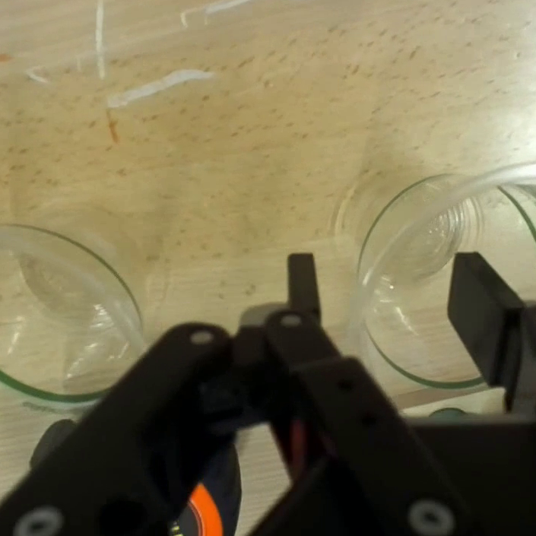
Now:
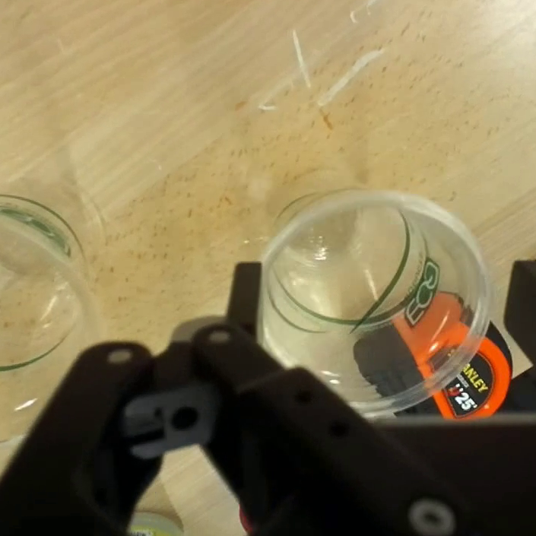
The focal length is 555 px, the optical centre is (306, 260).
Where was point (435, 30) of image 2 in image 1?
[283, 80]
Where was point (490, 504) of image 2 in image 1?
on the gripper
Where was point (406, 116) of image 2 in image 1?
[217, 168]
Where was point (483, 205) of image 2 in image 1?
hidden
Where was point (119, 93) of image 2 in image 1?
out of view
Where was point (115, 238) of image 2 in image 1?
out of view
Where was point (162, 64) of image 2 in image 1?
out of view
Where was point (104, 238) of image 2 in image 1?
out of view
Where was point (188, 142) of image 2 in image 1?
out of view
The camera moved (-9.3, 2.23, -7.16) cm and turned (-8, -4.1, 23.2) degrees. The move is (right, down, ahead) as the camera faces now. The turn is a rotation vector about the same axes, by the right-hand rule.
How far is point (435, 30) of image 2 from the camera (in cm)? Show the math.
Same point in image 1: (283, 80)
Lens distortion: small
With the camera's turn undone = (283, 80) rotated by (8, 4.1, -23.2) degrees = (233, 10)
Disparity in x = 233 - 435 = -202 px
Pixels from centre = 233 - 306 = -73 px
Depth = (focal length × move right - pixels from centre × move ahead) / disparity = (555 × (-9.3) - (-73) × (-7.16)) / (-202) = (-5161.5 - 522.68) / (-202) = -5684.18 / (-202) = 28.1 cm
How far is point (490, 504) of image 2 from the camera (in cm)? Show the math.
Same point in image 1: it moves with the camera, so can't triangulate
Estimated depth ≈ 8.0 cm
